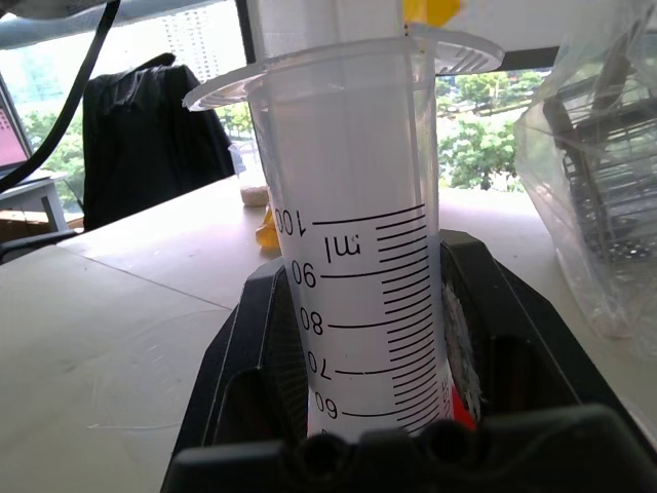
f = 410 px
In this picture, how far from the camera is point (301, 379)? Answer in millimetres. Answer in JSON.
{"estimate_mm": 82}
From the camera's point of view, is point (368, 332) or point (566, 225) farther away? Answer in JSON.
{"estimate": "point (566, 225)"}
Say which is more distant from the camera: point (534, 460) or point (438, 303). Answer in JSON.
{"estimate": "point (438, 303)"}
